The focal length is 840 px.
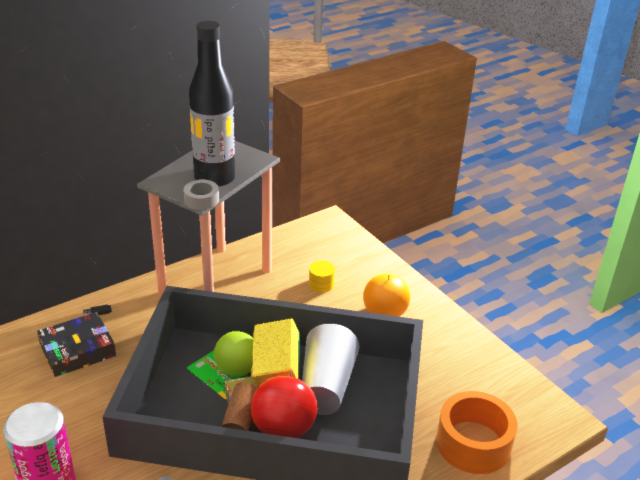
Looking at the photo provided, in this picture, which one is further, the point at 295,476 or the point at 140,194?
the point at 140,194

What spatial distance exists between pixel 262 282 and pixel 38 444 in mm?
512

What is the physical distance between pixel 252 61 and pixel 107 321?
0.598 m

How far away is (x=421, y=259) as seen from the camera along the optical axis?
2.643m

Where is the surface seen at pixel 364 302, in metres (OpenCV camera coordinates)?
(0.069, 0.096, 1.296)

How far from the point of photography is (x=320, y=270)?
4.431 feet

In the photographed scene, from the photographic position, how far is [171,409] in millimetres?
1142

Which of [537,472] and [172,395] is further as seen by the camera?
[172,395]

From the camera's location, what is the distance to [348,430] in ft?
3.687

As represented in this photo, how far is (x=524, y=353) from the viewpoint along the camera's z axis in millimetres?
2315

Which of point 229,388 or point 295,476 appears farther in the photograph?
point 229,388

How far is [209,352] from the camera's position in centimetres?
123.4

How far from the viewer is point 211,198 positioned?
45.50 inches

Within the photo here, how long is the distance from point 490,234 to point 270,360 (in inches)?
69.68

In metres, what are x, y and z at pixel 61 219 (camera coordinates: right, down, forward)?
(-0.473, -0.038, 1.537)

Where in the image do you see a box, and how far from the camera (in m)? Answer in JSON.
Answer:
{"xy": [76, 344], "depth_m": 1.201}

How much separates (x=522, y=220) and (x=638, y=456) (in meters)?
1.001

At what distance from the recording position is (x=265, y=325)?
3.828 feet
